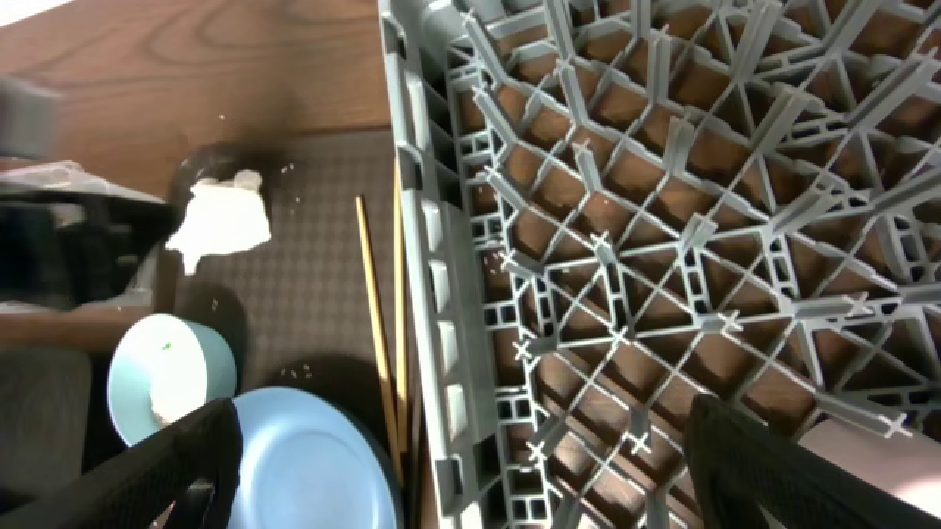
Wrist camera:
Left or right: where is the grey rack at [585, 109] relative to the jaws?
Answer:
right
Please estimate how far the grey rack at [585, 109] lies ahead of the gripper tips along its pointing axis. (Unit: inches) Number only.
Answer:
10.6
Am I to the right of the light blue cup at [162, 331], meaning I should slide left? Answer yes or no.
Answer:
Yes.
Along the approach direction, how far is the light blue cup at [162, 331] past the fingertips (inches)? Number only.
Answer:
11.4
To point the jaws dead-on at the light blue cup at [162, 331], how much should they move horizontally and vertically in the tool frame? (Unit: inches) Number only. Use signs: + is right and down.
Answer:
[-10.9, 6.4]
